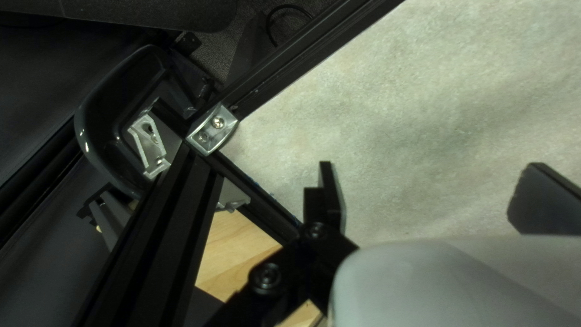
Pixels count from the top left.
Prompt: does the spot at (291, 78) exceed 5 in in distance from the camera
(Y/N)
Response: Y

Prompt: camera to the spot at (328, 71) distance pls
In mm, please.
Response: about 209 mm

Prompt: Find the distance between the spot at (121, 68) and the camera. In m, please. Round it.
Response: about 0.27 m

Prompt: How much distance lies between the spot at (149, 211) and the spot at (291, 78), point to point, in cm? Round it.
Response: about 12 cm

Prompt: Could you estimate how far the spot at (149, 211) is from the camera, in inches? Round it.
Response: about 7 in

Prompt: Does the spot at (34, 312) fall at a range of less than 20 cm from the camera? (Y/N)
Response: N

